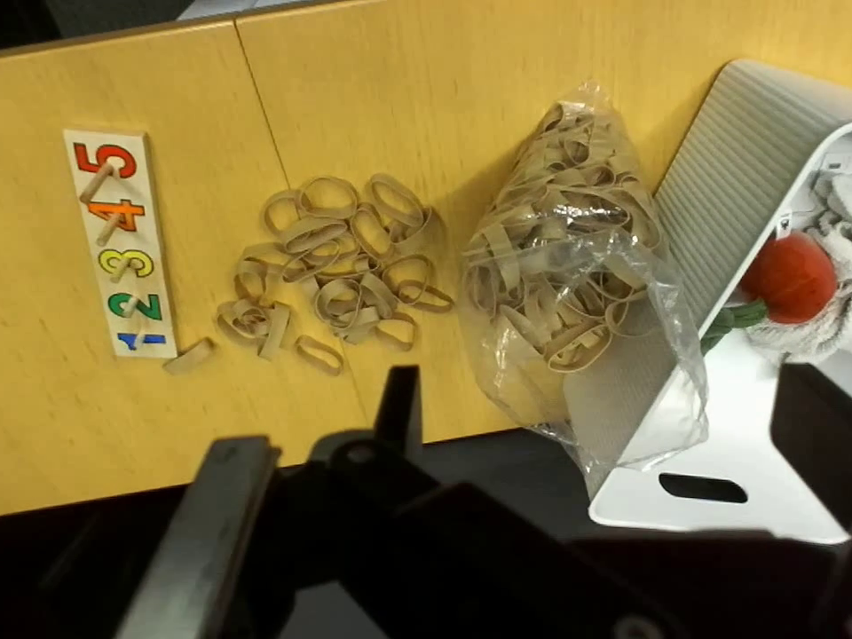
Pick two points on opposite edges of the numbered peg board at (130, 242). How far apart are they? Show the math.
Physical span ≈ 5.6 cm
Opposite edges: (88, 248), (159, 238)
Apparent span = √((159 − 88)² + (248 − 238)²) = 72 px
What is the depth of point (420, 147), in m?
0.508
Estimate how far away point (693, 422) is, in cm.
47.3
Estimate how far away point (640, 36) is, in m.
0.477
